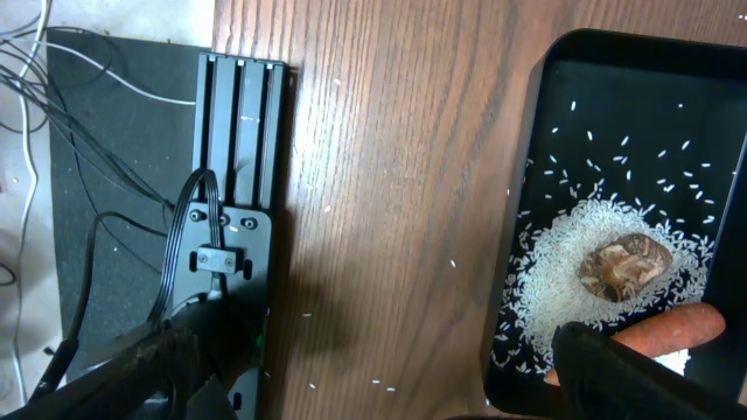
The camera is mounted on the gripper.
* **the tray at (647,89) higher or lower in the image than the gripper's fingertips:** Higher
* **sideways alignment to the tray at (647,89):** Right: 19 cm
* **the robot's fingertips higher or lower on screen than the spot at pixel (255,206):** Lower
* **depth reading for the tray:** 27 cm
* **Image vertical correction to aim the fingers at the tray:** Up
